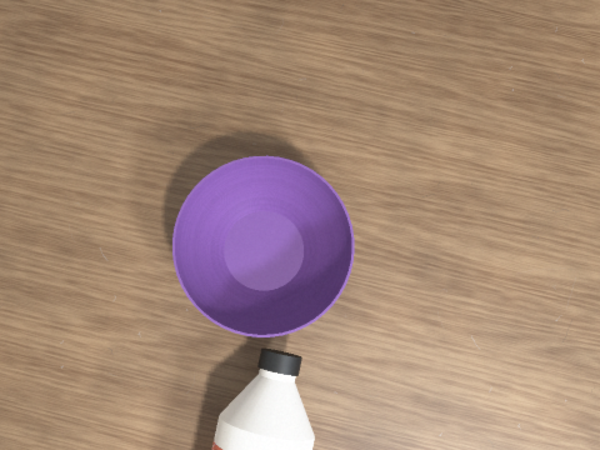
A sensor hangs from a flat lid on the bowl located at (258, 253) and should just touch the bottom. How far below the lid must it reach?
1.9 inches.

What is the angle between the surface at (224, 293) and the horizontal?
49 degrees.

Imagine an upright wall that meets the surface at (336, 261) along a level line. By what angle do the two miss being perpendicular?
60 degrees.

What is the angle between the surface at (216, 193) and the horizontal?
58 degrees.

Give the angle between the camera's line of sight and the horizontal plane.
82 degrees.

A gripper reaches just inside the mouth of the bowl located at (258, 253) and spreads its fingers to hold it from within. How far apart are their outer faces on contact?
4.9 inches.

